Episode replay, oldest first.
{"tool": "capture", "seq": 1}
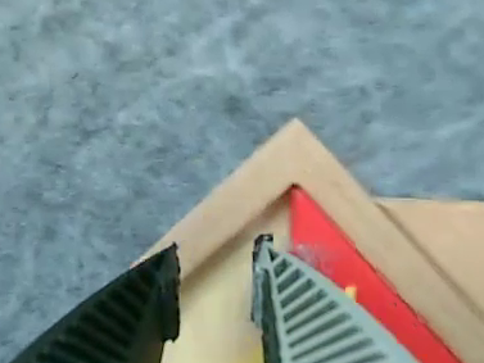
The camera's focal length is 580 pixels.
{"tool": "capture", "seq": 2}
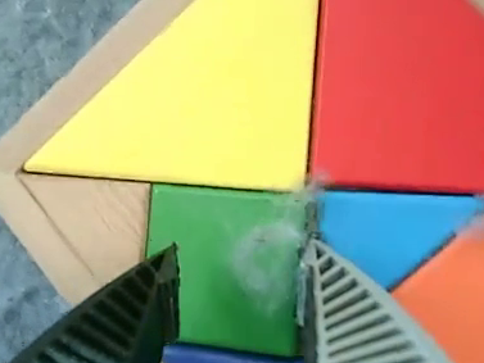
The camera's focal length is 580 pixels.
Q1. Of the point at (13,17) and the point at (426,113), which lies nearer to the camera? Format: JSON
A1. {"result": "point at (426,113)"}

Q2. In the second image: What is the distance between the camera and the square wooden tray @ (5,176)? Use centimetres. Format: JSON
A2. {"result_cm": 13.9}

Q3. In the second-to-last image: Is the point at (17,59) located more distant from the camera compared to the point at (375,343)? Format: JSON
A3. {"result": true}

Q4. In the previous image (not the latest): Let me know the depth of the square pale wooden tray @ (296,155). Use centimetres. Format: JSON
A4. {"result_cm": 12.3}

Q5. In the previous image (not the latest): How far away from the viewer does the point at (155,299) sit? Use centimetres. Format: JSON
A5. {"result_cm": 11.1}

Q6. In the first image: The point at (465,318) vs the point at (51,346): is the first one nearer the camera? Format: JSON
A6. {"result": false}

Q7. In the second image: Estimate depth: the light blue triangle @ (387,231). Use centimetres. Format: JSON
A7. {"result_cm": 12.3}

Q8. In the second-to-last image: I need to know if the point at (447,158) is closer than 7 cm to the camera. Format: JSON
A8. {"result": false}

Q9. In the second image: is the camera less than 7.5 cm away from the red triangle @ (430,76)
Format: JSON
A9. {"result": false}

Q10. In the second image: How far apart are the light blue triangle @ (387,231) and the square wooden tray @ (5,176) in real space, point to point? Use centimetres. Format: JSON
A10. {"result_cm": 9.0}

